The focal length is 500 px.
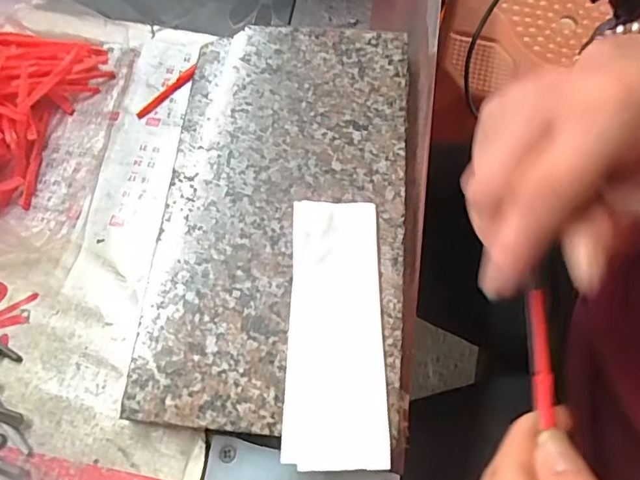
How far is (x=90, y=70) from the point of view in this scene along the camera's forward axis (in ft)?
1.104

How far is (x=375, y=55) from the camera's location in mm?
313

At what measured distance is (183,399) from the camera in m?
0.241

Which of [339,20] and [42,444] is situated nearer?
[42,444]

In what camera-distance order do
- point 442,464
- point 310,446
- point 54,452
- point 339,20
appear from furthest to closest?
1. point 442,464
2. point 339,20
3. point 54,452
4. point 310,446

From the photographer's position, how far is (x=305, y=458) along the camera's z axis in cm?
22.8

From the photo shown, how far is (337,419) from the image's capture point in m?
0.236

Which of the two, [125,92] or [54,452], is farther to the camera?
[125,92]

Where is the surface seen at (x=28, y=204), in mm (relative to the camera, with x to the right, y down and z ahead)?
(-178, -22, 307)

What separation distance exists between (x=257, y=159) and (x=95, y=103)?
130 mm

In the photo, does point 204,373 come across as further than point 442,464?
No

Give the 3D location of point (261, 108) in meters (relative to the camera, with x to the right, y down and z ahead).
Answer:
(-0.035, -0.079, 0.301)

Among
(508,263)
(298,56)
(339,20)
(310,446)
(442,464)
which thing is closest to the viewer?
(508,263)

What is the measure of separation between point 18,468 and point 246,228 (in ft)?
0.546

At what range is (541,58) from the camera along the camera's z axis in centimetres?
58.5

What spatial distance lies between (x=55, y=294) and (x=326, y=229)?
16.0cm

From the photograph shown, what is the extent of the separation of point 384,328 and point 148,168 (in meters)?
0.177

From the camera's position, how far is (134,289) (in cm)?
28.8

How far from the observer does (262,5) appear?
358 mm

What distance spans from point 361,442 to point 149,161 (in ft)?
0.683

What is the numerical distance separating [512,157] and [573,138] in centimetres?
2.1

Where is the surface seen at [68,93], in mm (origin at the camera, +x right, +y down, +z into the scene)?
(-166, -97, 332)

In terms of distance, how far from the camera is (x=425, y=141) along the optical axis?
0.316 meters
